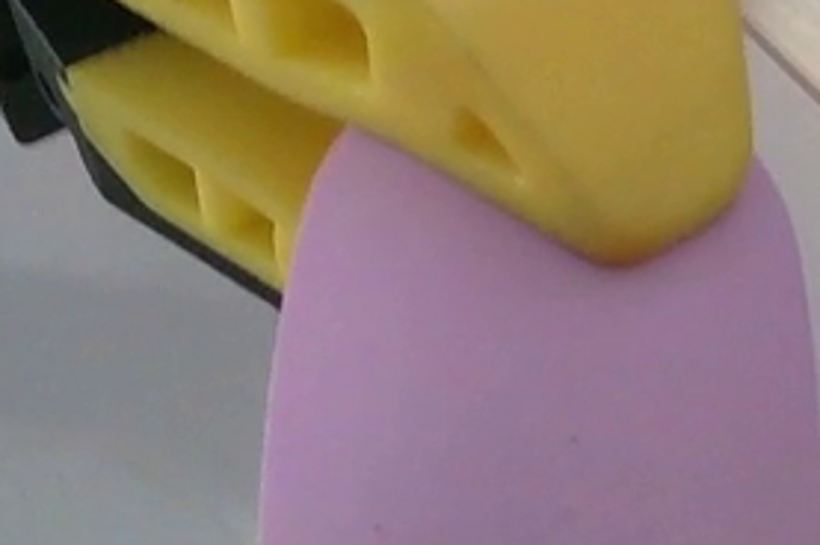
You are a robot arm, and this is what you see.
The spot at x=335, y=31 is 0.29 m above the table.
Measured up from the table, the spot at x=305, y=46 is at 0.29 m.
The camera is 0.33 m above the table.
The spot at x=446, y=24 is 0.30 m above the table.
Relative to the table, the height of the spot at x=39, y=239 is 0.00 m.
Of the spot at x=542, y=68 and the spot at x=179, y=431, the spot at x=542, y=68 is higher.
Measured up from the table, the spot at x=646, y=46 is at 0.30 m.
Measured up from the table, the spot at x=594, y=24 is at 0.30 m.
